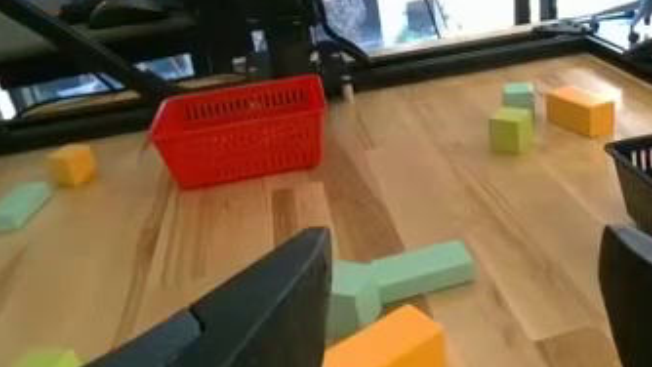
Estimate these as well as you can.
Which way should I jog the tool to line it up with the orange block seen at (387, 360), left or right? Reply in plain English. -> I'm going with left.
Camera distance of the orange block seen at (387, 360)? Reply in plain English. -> It's about 29.8 centimetres away.
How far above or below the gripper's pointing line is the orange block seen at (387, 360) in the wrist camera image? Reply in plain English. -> Jog 14.5 centimetres down.
